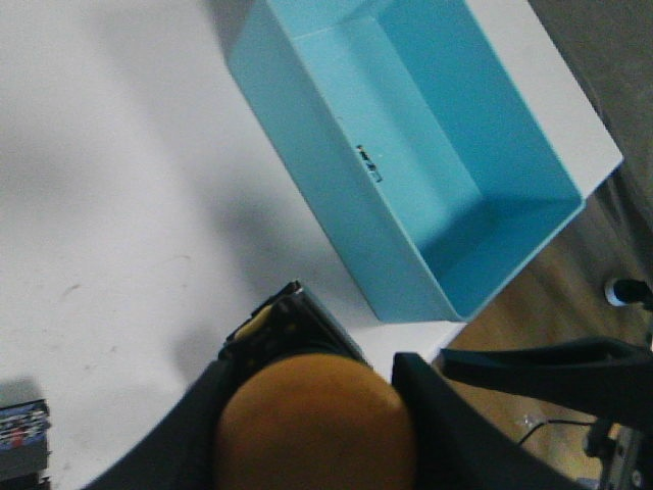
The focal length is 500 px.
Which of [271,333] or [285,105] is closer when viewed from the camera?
[271,333]

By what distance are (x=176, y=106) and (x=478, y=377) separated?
0.33 metres

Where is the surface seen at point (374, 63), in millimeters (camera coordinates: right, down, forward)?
(52, -172, 544)

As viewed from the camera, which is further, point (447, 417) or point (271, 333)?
point (271, 333)

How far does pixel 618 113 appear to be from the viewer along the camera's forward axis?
2.841ft

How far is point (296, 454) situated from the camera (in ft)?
0.27

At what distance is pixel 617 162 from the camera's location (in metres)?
0.80

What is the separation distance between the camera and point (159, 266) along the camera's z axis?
15.16 inches

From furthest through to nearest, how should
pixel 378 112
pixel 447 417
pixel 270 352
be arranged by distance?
pixel 378 112, pixel 270 352, pixel 447 417

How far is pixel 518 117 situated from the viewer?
52.3cm

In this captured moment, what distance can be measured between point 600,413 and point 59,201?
35.3 centimetres

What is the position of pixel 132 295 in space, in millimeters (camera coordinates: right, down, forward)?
(-144, 54, 370)

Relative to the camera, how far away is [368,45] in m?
0.54

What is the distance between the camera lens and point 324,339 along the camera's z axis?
113 mm

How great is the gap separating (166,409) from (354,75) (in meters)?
0.36

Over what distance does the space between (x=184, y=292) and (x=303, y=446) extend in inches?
12.90

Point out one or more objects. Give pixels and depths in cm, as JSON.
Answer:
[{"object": "yellow button", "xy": [315, 423], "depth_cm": 8.0}]

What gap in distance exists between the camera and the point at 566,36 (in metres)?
0.85
